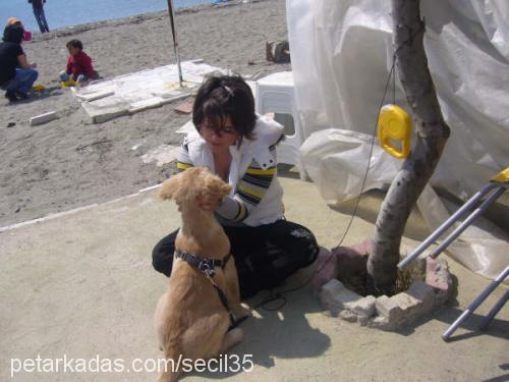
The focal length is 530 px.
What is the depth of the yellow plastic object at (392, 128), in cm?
253.3
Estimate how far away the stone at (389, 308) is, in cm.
277.0
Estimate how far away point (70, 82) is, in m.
10.188
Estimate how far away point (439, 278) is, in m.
3.002
